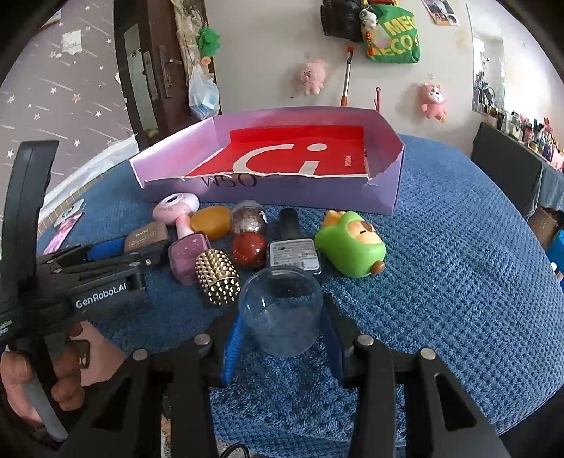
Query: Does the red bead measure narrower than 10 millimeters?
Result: nope
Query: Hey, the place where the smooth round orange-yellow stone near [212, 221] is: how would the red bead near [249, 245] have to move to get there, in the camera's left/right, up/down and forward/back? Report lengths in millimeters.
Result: 38 millimeters to the left, 21 millimeters up, 34 millimeters forward
